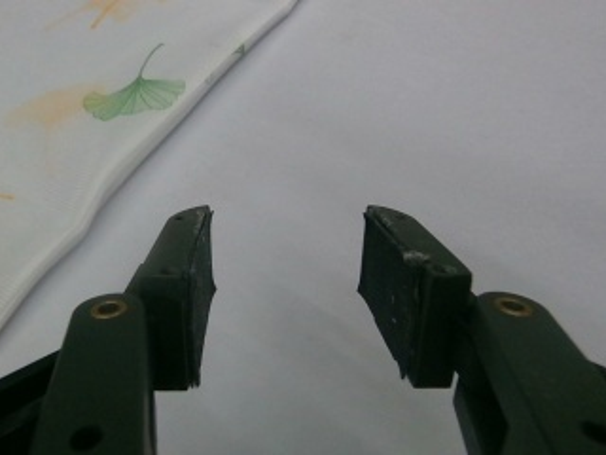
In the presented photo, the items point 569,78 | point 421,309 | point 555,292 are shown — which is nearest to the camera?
point 421,309

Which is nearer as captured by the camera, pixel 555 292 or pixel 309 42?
pixel 555 292

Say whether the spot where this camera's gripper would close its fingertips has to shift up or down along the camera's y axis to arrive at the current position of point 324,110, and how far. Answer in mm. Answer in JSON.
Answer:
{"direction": "up", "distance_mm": 61}

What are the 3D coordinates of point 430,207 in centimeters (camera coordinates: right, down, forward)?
(4.9, -0.8, 16.6)

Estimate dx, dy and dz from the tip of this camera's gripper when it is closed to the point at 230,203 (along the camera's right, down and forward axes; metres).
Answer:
(-0.029, -0.016, 0.057)

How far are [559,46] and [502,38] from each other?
25mm

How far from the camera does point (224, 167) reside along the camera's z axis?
0.588 feet

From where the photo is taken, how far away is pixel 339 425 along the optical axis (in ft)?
0.424

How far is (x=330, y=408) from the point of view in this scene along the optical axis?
0.131 meters

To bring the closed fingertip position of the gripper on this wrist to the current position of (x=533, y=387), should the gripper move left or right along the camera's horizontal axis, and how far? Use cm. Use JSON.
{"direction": "right", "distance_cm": 3.0}

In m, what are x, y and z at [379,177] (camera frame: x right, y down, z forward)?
(0.031, -0.021, 0.174)

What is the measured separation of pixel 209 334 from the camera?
0.142 metres

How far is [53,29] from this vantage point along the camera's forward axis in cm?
23.6

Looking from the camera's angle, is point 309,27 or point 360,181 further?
point 309,27

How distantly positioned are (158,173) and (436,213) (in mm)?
118

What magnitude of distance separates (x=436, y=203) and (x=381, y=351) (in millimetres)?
63

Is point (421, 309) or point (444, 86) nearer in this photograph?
point (421, 309)

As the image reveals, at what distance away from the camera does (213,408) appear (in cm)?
13.0

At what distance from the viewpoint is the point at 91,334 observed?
0.059m

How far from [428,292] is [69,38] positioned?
0.256m

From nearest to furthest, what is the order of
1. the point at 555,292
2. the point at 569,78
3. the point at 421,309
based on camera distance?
the point at 421,309 < the point at 555,292 < the point at 569,78

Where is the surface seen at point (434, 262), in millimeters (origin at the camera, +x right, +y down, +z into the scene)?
(23, 6, 74)

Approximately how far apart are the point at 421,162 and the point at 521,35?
0.099 m

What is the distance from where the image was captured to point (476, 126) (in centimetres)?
18.6

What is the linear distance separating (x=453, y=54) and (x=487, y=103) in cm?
3.6

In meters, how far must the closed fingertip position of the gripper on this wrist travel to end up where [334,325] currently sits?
0.043

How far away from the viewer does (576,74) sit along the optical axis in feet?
0.654
